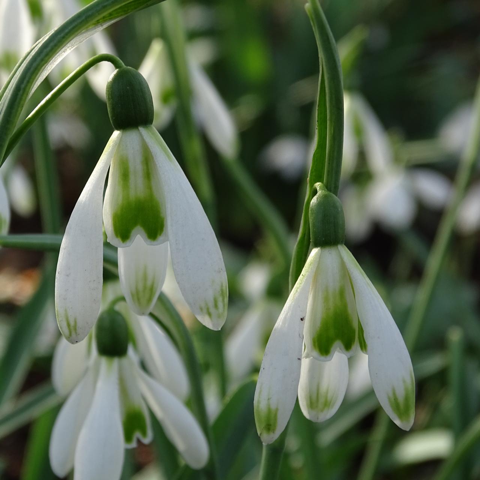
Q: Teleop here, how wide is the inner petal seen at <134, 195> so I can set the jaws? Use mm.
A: Approximately 7 millimeters
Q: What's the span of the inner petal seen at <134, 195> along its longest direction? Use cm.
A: Approximately 1.4 centimeters
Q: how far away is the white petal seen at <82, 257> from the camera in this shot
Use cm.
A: Approximately 12.8 centimeters
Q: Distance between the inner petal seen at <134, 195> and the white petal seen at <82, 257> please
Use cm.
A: Approximately 1.0 centimeters
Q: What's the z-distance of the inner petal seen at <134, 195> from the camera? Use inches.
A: Approximately 5.2 inches
